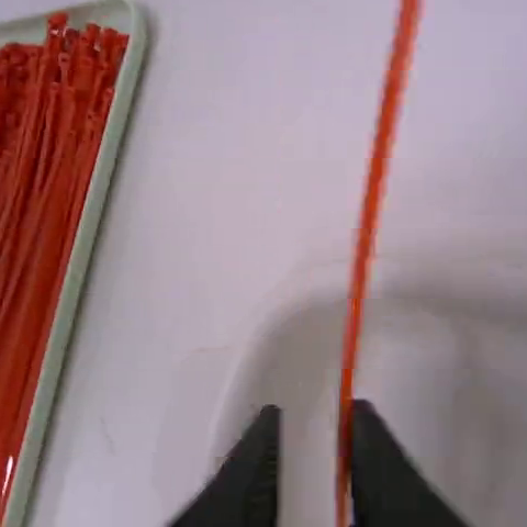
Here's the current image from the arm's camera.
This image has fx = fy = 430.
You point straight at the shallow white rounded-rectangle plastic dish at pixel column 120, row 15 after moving 13cm left and 10cm up.
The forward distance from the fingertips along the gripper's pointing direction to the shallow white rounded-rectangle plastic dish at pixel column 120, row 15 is 25cm.
